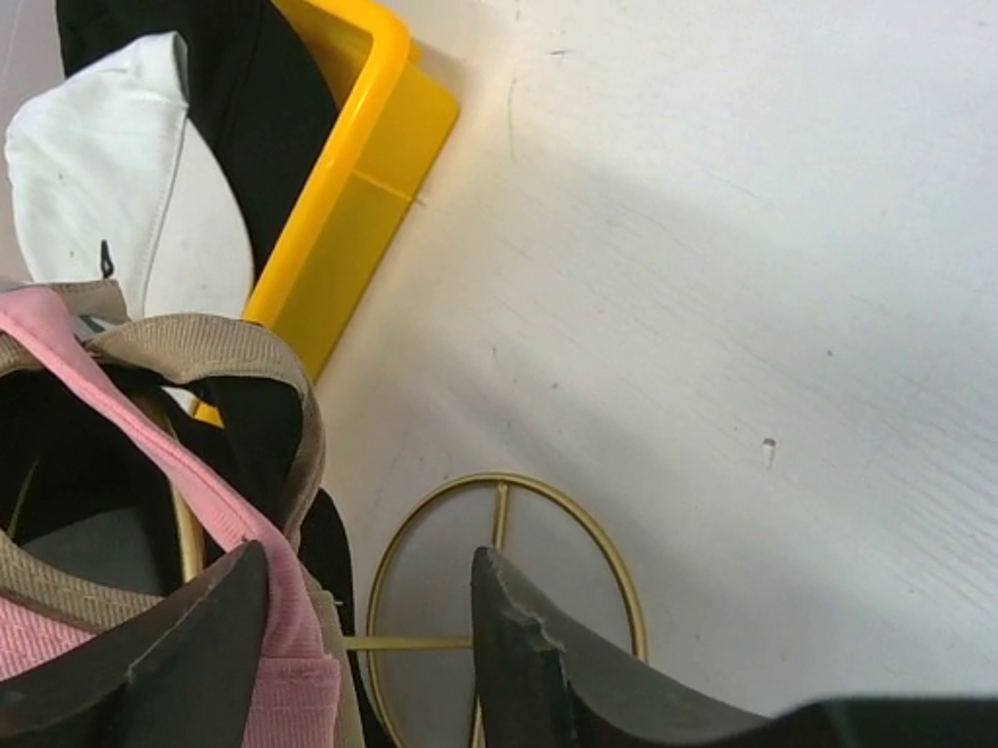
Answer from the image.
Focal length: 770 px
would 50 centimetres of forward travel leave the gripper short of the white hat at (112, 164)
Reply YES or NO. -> NO
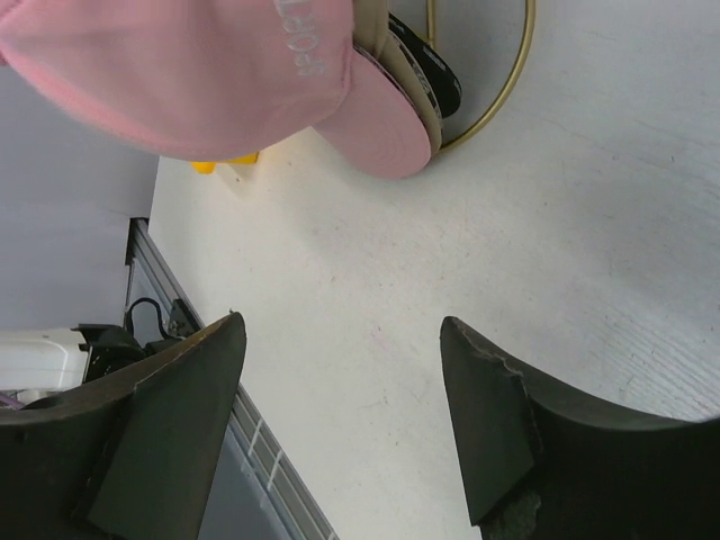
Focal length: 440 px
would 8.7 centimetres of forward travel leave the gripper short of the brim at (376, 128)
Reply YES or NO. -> YES
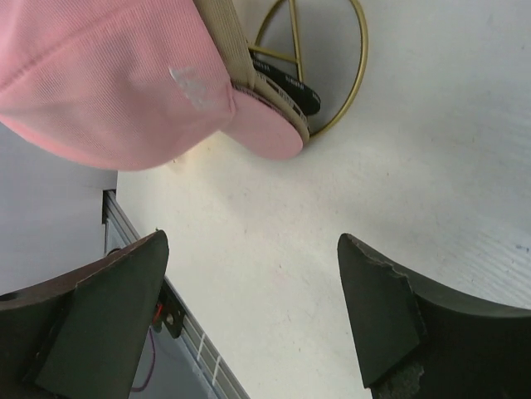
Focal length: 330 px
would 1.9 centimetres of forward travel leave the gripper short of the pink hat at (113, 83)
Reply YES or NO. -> YES
